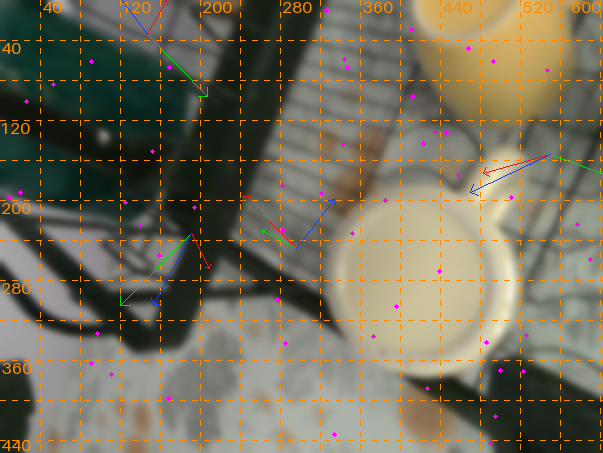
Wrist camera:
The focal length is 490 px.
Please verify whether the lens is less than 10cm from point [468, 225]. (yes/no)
no

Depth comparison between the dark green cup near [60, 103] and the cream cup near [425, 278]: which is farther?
cream cup

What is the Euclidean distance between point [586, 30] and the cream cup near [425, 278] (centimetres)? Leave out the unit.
21.3

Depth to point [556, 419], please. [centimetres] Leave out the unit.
7.8

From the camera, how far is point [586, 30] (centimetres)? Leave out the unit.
33.8

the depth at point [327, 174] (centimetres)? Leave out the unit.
42.8

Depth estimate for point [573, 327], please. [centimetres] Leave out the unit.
32.6

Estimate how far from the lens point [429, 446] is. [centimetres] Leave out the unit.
36.3

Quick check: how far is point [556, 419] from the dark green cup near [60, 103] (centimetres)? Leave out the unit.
18.2

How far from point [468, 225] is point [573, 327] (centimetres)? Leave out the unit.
12.6

